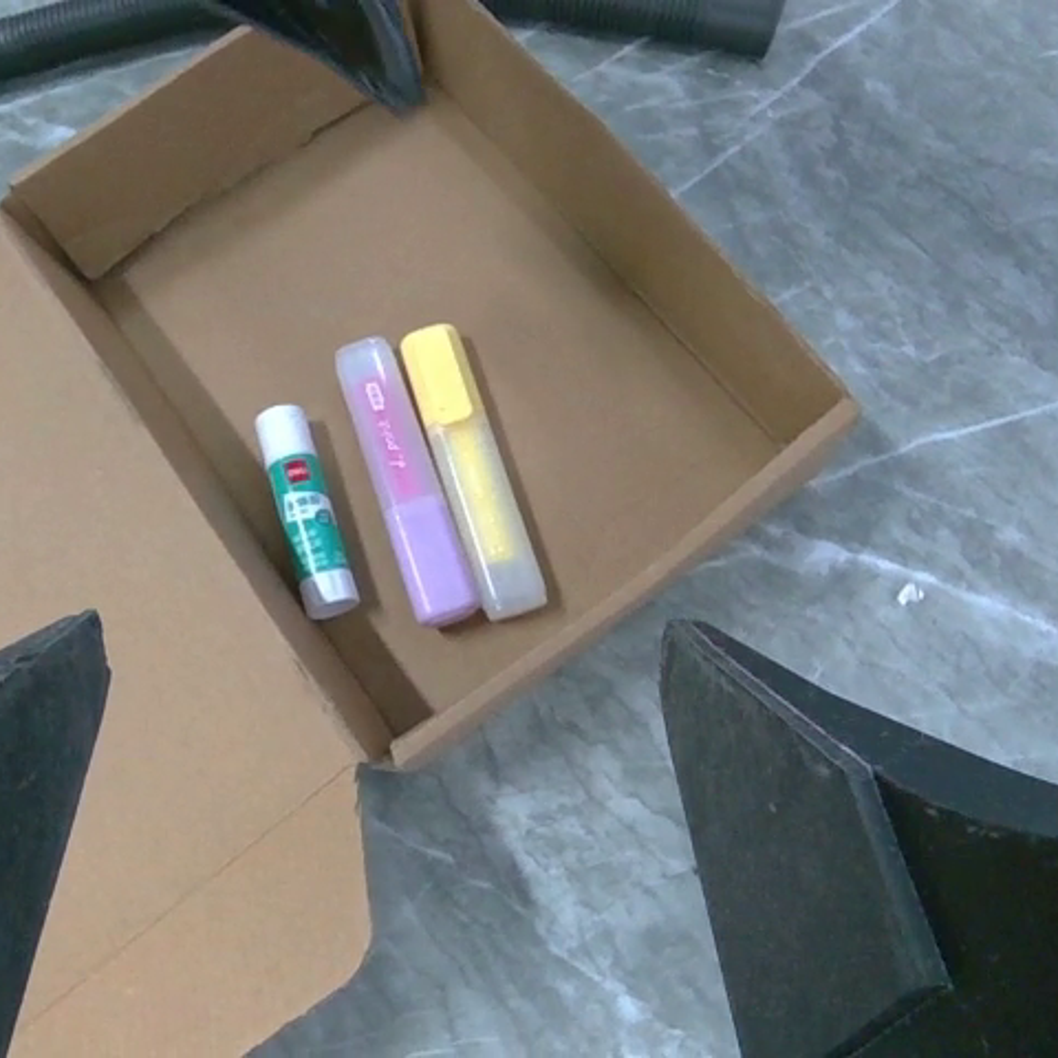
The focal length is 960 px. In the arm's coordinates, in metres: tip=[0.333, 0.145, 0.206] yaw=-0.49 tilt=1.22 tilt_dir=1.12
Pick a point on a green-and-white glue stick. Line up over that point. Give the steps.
Green-and-white glue stick: pixel (303, 514)
Spot straight below the gripper: (469, 769)
Error right in the picture ≈ -0.058 m
Error up in the picture ≈ 0.088 m
Picture right, in the arm's axes = (cos(yaw), sin(yaw)) = (cos(-0.49), sin(-0.49)) = (0.882, -0.471)
Picture up, in the arm's axes = (-sin(yaw), cos(yaw)) = (0.471, 0.882)
Move = error right * picture right + error up * picture up = -0.058 * (0.882, -0.471) + 0.088 * (0.471, 0.882) = (-0.010, 0.105) m
New position = tip + move = (0.333, 0.145) + (-0.010, 0.105) = (0.323, 0.250) m
Length of the move = sqrt((-0.010)^2 + 0.105^2) = 0.105 m
Lined up to begin with (within 0.02 m)? 0.105 >= 0.02, so no
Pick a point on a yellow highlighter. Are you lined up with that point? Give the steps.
Yellow highlighter: pixel (472, 463)
Spot straight below the gripper: (469, 769)
Error right in the picture ≈ 0.003 m
Error up in the picture ≈ 0.106 m
Picture right, in the arm's axes = (cos(yaw), sin(yaw)) = (cos(-0.49), sin(-0.49)) = (0.882, -0.471)
Picture up, in the arm's axes = (-sin(yaw), cos(yaw)) = (0.471, 0.882)
Move = error right * picture right + error up * picture up = 0.003 * (0.882, -0.471) + 0.106 * (0.471, 0.882) = (0.053, 0.092) m
New position = tip + move = (0.333, 0.145) + (0.053, 0.092) = (0.386, 0.237) m
Length of the move = sqrt(0.053^2 + 0.092^2) = 0.106 m
Lined up (within 0.02 m)? 0.106 >= 0.02, so no
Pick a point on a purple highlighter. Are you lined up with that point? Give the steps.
Purple highlighter: pixel (404, 474)
Spot straight below the gripper: (469, 769)
Error right in the picture ≈ -0.021 m
Error up in the picture ≈ 0.103 m
Picture right, in the arm's axes = (cos(yaw), sin(yaw)) = (cos(-0.49), sin(-0.49)) = (0.882, -0.471)
Picture up, in the arm's axes = (-sin(yaw), cos(yaw)) = (0.471, 0.882)
Move = error right * picture right + error up * picture up = -0.021 * (0.882, -0.471) + 0.103 * (0.471, 0.882) = (0.030, 0.101) m
New position = tip + move = (0.333, 0.145) + (0.030, 0.101) = (0.363, 0.246) m
Length of the move = sqrt(0.030^2 + 0.101^2) = 0.105 m
Lined up (within 0.02 m)? 0.105 >= 0.02, so no
